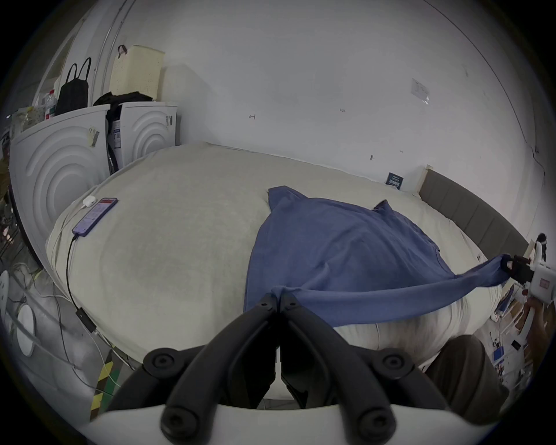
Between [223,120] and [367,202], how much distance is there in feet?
3.838

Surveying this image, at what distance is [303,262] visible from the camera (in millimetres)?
270

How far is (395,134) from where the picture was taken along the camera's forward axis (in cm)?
101.0

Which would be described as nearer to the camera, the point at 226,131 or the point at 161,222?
the point at 161,222

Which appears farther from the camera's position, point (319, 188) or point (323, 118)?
point (323, 118)

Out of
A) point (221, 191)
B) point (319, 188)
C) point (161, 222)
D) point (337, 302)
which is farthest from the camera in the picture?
point (319, 188)

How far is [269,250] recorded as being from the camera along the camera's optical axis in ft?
0.950

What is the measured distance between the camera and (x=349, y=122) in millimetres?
1026

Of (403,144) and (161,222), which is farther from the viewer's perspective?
(403,144)

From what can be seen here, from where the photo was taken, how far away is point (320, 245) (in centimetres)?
31.1

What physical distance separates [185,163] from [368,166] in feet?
4.284

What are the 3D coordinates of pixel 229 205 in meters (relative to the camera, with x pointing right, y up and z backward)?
(-0.124, 0.045, -0.405)

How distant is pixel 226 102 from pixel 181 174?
88.9 cm

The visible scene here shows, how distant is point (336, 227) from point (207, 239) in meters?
0.280

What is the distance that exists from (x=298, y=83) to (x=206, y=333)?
1.385m

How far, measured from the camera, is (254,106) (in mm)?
1018

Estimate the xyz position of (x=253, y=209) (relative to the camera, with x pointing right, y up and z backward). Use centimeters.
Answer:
(-6.3, 3.6, -41.4)

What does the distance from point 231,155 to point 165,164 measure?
37.9 cm

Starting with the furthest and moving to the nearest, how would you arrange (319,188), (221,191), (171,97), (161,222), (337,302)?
(171,97) → (319,188) → (221,191) → (161,222) → (337,302)

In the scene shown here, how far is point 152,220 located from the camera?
0.990 feet

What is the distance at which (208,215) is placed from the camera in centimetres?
35.5

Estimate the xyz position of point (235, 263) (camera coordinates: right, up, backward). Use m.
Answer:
(-0.071, -0.068, -0.265)

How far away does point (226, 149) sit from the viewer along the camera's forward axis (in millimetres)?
964
